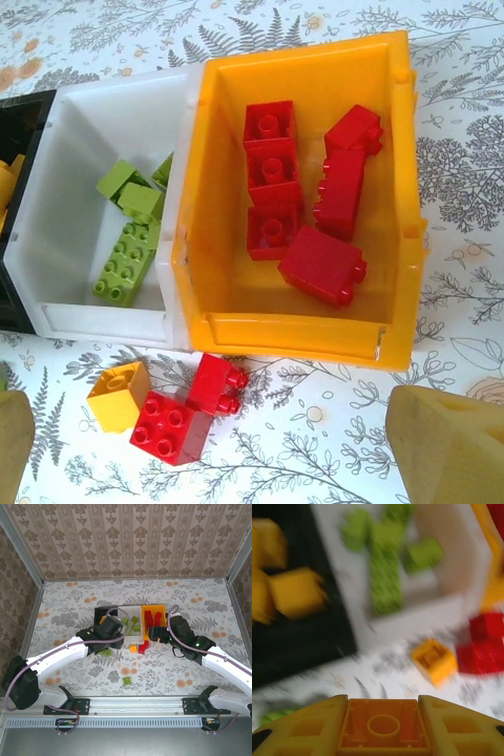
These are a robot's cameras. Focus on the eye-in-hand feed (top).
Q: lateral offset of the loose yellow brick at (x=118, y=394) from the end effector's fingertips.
Left 5.5 centimeters.
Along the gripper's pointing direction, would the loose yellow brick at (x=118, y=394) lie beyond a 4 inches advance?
Yep.
